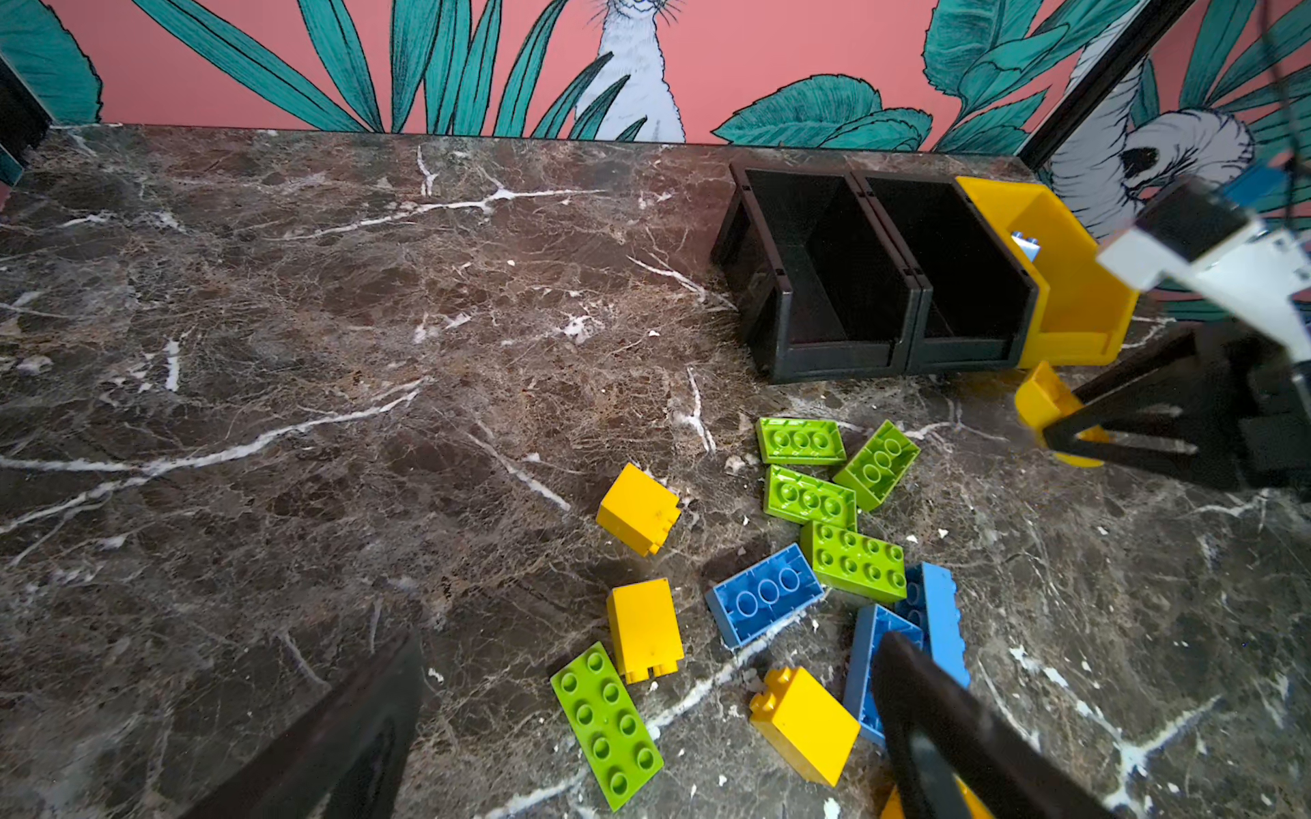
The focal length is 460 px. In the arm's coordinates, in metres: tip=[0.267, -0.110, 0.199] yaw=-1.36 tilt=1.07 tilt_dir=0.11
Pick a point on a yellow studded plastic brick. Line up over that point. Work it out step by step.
Yellow studded plastic brick: pixel (803, 721)
Spot straight below the gripper: (572, 704)
Error right in the image ≈ 0.117 m
Error up in the image ≈ -0.008 m
Image right, in the arm's axes = (cos(yaw), sin(yaw)) = (cos(-1.36), sin(-1.36)) = (0.209, -0.978)
Image up, in the arm's axes = (-sin(yaw), cos(yaw)) = (0.978, 0.209)
Move = error right · image right + error up · image up = 0.117 · (0.209, -0.978) + (-0.008) · (0.978, 0.209) = (0.017, -0.116) m
New position = tip + move = (0.267, -0.110) + (0.017, -0.116) = (0.284, -0.226) m
Distance to move = √(0.017² + (-0.116)²) = 0.117 m
Already lined up (within 0.02 m)? 0.117 ≥ 0.02, so no
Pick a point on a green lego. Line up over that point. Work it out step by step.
Green lego: pixel (616, 743)
Spot straight below the gripper: (572, 704)
Error right in the image ≈ 0.024 m
Error up in the image ≈ -0.016 m
Image right, in the arm's axes = (cos(yaw), sin(yaw)) = (cos(-1.36), sin(-1.36)) = (0.209, -0.978)
Image up, in the arm's axes = (-sin(yaw), cos(yaw)) = (0.978, 0.209)
Move = error right · image right + error up · image up = 0.024 · (0.209, -0.978) + (-0.016) · (0.978, 0.209) = (-0.011, -0.027) m
New position = tip + move = (0.267, -0.110) + (-0.011, -0.027) = (0.256, -0.137) m
Distance to move = √((-0.011)² + (-0.027)²) = 0.029 m
Already lined up (within 0.02 m)? 0.029 ≥ 0.02, so no
